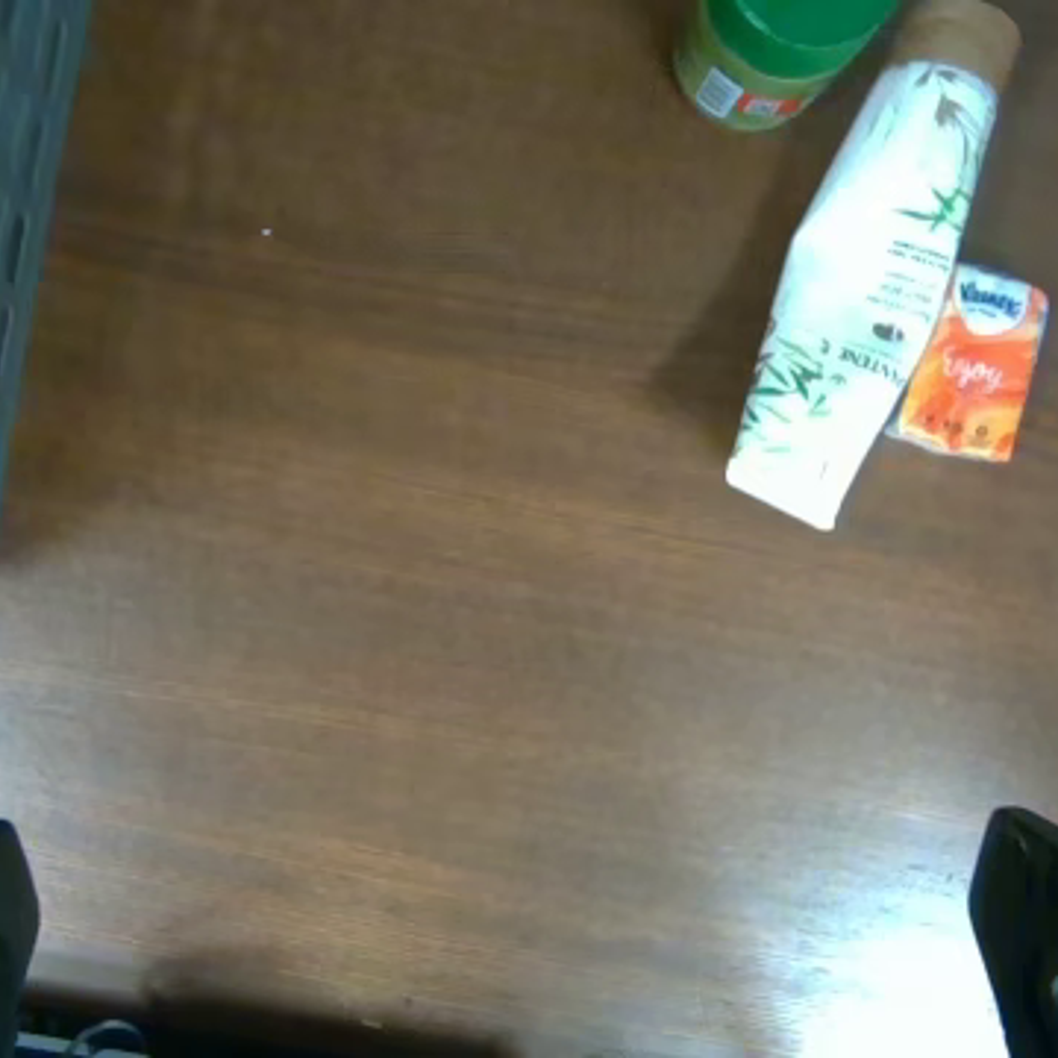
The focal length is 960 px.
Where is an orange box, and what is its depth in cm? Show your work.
Location: (962, 407)
Edge pixels: (946, 454), (1005, 278)
Size in the image = √((1005 - 946)² + (454 - 278)²) = 186 px
Real size ≈ 7.8 cm
Depth = focal length × real size / size in the image = 960 × 7.8 / 186 = 40.3 cm
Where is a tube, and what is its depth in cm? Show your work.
Location: (871, 263)
Edge pixels: (797, 230), (947, 280)
Size in the image = √((947 - 797)² + (280 - 230)²) = 158 px
Real size ≈ 6.4 cm
Depth = focal length × real size / size in the image = 960 × 6.4 / 158 = 38.9 cm
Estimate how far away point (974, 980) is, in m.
0.440
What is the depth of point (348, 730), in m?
0.422
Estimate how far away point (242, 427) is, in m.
0.413
